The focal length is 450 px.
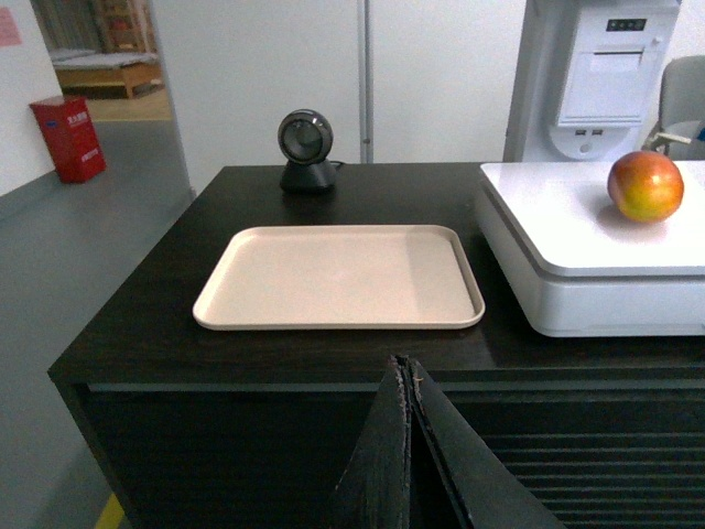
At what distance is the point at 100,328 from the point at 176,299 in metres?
0.081

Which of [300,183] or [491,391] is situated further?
[300,183]

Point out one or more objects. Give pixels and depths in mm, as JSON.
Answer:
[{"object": "flat beige tray", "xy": [339, 274], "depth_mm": 537}, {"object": "dark red mango", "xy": [643, 185], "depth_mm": 413}, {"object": "black round scanner", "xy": [304, 148], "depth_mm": 737}, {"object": "black checkout counter", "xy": [220, 197], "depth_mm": 750}]

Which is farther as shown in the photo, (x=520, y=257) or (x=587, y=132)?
(x=587, y=132)

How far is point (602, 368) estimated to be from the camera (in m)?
0.390

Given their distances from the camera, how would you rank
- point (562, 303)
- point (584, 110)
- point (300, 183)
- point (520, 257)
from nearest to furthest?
point (562, 303)
point (520, 257)
point (584, 110)
point (300, 183)

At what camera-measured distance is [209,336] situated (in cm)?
44.4

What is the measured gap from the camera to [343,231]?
2.044ft

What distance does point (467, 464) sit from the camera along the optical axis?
68 millimetres

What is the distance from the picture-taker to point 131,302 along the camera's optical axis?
0.497m

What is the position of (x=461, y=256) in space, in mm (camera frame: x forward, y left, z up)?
(547, -121, 22)

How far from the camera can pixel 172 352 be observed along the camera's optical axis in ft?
1.396

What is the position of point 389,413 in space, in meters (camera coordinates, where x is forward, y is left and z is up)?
(0.080, -0.005, -0.025)

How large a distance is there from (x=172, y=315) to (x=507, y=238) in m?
0.371

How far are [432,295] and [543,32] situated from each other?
0.404 metres

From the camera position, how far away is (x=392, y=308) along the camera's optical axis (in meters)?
0.473

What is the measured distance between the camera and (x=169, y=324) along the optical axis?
0.462 metres

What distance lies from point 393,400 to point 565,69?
2.087 feet
